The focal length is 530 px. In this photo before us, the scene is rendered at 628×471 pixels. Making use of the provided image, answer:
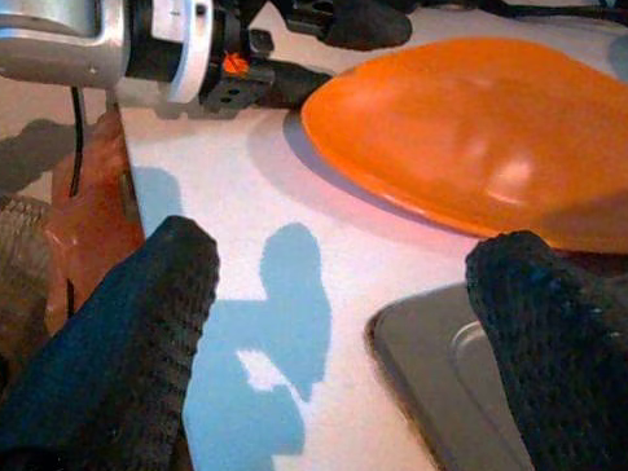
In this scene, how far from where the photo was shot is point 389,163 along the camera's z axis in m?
0.252

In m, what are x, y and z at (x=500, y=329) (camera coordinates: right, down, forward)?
(0.032, 0.016, 0.089)

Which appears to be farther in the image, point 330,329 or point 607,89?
point 607,89

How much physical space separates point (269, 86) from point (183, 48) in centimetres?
4.6

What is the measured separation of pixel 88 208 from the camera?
405 millimetres

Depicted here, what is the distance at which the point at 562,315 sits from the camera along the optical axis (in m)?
0.073

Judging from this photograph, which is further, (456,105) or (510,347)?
(456,105)

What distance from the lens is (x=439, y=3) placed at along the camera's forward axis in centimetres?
47.5

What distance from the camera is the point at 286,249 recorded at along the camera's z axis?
218 millimetres

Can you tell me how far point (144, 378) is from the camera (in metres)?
0.067

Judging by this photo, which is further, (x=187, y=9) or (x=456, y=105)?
(x=456, y=105)

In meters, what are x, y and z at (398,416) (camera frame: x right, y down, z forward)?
(0.025, 0.055, 0.160)

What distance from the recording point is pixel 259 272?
20.8cm

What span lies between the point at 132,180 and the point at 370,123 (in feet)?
0.418

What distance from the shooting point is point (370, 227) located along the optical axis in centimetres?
22.8

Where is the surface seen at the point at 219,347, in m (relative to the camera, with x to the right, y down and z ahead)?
(-0.033, 0.039, 0.181)

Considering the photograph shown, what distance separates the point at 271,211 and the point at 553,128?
16.6cm

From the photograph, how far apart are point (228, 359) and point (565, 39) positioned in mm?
392

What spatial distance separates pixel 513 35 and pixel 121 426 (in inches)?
17.50

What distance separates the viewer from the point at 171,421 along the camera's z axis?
0.078 metres

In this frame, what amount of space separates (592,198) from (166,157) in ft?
0.684

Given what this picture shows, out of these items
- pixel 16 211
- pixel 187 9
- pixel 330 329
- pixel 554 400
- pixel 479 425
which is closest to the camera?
pixel 554 400

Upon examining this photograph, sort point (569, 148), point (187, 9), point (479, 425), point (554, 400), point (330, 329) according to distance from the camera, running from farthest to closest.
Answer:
point (569, 148) → point (187, 9) → point (330, 329) → point (479, 425) → point (554, 400)
